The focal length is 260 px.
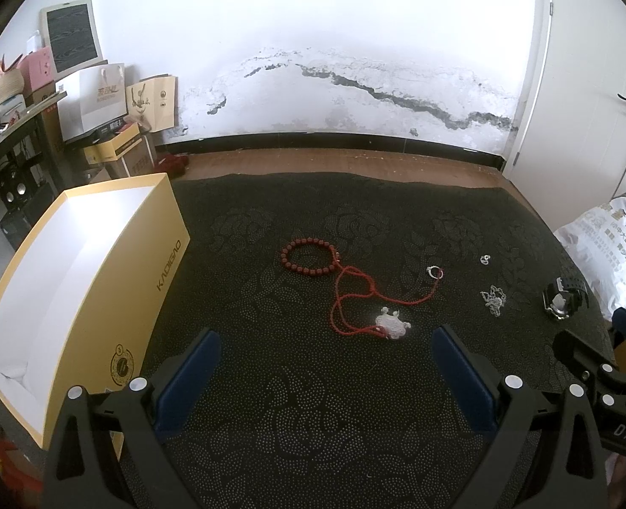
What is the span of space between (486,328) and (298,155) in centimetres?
141.7

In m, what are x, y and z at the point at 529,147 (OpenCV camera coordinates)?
(1.386, -0.697, 1.141)

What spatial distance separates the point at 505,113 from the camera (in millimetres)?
1210

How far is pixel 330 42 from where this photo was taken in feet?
3.473

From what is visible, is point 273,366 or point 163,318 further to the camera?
point 163,318

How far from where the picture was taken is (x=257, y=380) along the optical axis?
21.5 centimetres

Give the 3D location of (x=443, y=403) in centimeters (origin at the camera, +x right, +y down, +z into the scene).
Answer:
(12.0, 14.0, 19.3)

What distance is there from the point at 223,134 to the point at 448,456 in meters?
1.736

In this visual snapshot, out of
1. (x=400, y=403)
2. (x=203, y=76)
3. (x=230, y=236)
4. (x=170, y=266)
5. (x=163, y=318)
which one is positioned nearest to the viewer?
(x=400, y=403)

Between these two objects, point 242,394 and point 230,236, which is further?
point 230,236

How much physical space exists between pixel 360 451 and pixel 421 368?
9.9 centimetres

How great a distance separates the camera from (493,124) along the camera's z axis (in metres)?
1.290

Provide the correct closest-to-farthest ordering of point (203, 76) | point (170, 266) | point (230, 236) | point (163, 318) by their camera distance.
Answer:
point (163, 318), point (170, 266), point (230, 236), point (203, 76)

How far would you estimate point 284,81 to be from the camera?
1230mm

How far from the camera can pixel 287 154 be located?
1.467m

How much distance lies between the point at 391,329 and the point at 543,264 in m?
0.321

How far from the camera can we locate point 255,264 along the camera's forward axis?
310 millimetres

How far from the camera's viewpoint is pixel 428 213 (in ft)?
1.260

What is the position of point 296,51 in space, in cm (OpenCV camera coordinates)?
(-10.2, -109.8, 109.6)

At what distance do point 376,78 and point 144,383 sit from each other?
1.591 meters

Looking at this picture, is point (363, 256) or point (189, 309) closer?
point (189, 309)

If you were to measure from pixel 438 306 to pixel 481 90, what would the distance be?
1.673 metres

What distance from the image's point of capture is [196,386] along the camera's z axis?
84 millimetres
